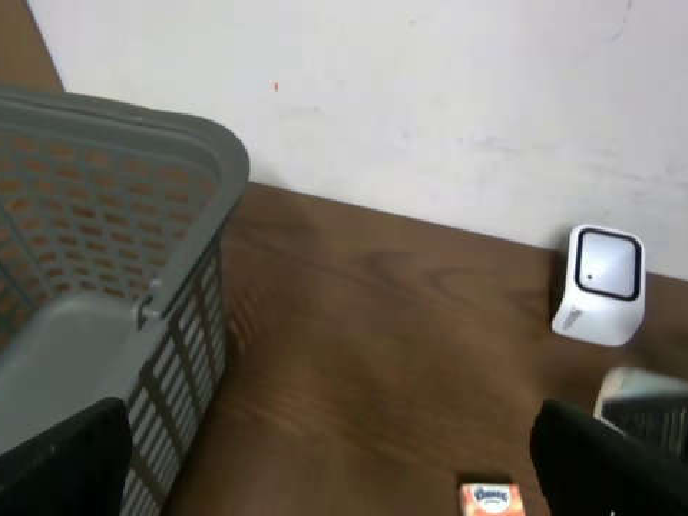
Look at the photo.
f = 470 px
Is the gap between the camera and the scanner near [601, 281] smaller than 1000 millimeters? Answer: yes
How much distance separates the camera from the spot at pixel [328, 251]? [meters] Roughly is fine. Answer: 0.64 meters
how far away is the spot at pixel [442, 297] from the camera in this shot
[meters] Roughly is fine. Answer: 0.60 meters
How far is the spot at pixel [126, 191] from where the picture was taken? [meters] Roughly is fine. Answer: 0.40 meters
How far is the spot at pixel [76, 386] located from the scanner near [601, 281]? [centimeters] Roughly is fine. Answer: 59 centimeters
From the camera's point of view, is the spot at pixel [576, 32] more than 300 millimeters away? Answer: yes
